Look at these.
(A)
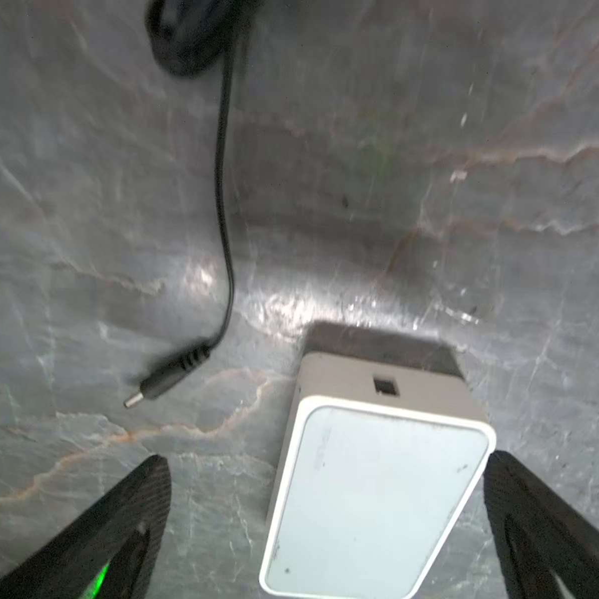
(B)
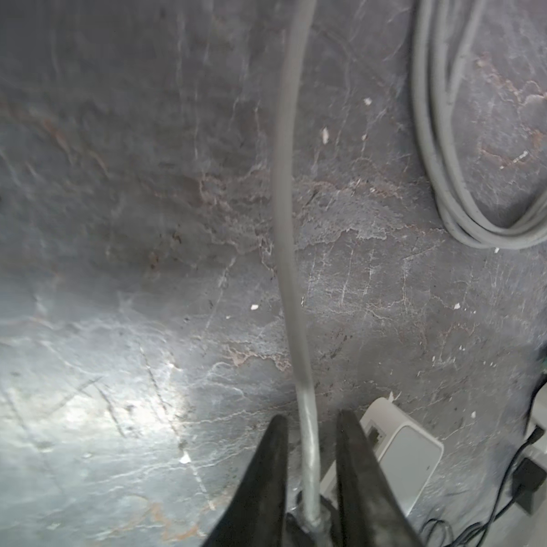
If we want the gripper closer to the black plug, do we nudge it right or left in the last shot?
Right
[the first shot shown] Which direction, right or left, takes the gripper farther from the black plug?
Right
